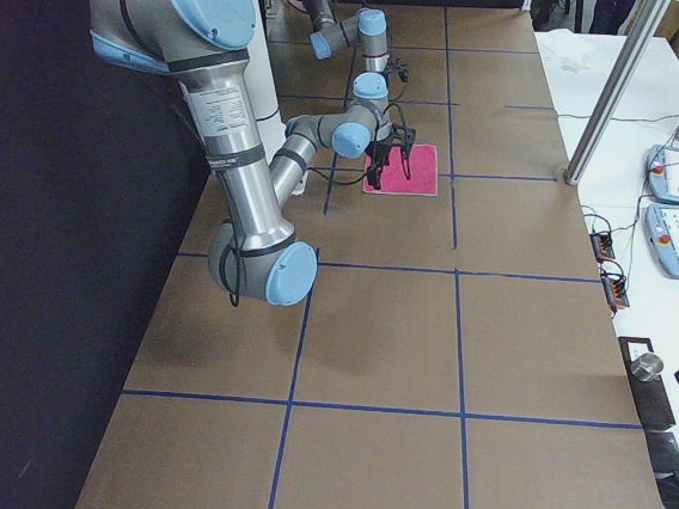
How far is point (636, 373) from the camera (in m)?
1.084
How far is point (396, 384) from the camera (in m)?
1.048
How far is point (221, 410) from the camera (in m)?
1.009
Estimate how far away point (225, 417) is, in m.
1.002
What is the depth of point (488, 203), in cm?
139.3
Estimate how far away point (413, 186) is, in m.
1.423
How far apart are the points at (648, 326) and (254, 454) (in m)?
1.110
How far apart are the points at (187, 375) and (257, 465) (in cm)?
28.4
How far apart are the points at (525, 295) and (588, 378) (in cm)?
25.9
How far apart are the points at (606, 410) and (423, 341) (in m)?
0.444
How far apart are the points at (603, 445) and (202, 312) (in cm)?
100.9
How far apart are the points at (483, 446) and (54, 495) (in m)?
0.958
